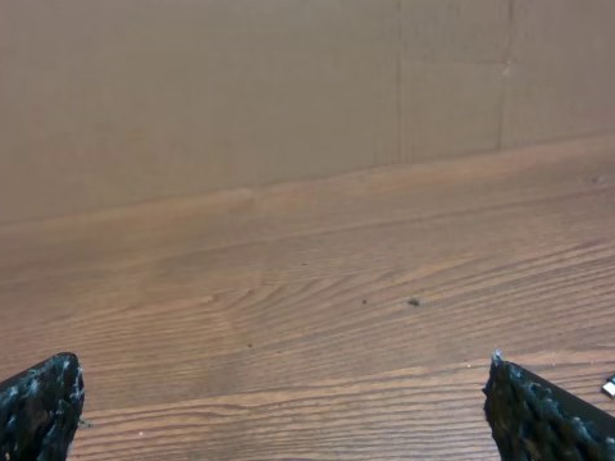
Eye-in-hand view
please estimate depth for the spot at pixel (x=195, y=439)
Options: 1048 mm | 534 mm | 272 mm | 2058 mm
Answer: 272 mm
Along the optical axis, what's the offset from the spot at pixel (x=378, y=437) to the spot at pixel (x=165, y=336)?
Options: 227 mm | 105 mm
Answer: 105 mm
The spot at pixel (x=71, y=164) to the spot at pixel (x=165, y=336), how far?
Options: 91 mm | 740 mm | 183 mm | 368 mm
Answer: 368 mm
Compute the depth of the spot at pixel (x=71, y=164) in camera coordinates.
Options: 277 mm | 591 mm | 405 mm
Answer: 591 mm
Along the viewing direction, how far away is the spot at pixel (x=51, y=46)?
Options: 517 mm | 243 mm
Answer: 517 mm
The spot at pixel (x=5, y=65) — depth?
Options: 523 mm | 270 mm
Answer: 523 mm
what is distance of the spot at pixel (x=177, y=211) to the camera
Options: 1022 mm | 584 mm | 1787 mm | 334 mm
Answer: 584 mm
